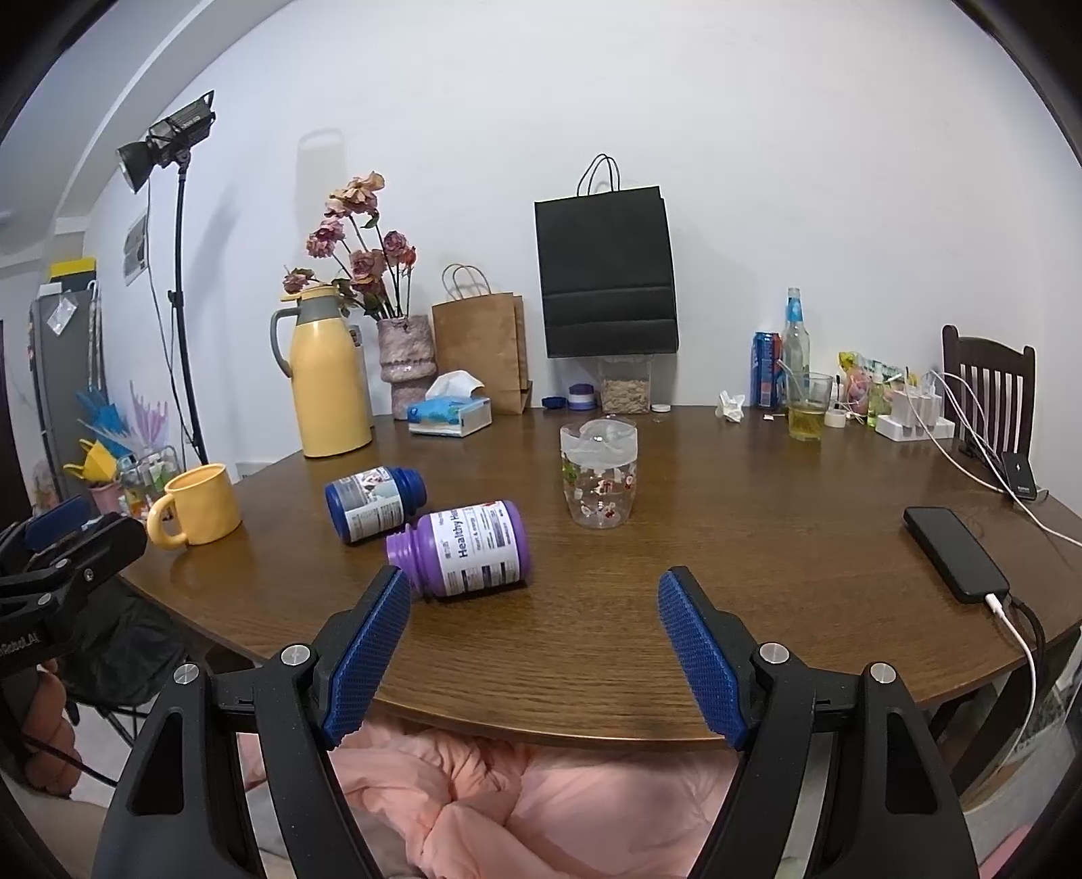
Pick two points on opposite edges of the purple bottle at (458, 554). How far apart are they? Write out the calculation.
True span ≈ 6.4 cm
Endpoints: (450, 510), (466, 597)
Span in the image = √((466 − 450)² + (597 − 510)²) = 88 px
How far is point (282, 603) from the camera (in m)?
0.29
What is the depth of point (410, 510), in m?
0.41
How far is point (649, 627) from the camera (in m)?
0.25
